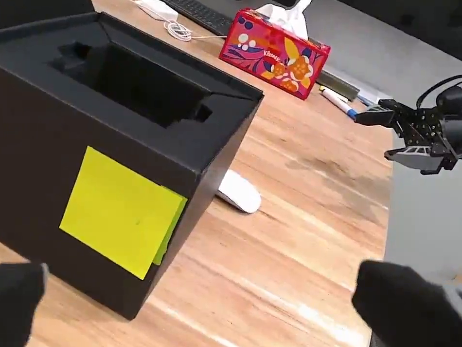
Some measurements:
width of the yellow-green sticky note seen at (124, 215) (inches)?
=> Around 3.2 inches.
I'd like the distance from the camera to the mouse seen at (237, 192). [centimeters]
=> Around 59.1 centimeters.
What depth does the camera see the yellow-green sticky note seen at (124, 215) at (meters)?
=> Around 0.337 meters.
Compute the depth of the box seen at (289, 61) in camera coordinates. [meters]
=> Around 1.070 meters.
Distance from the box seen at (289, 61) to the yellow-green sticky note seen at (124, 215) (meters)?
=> Around 0.810 meters.
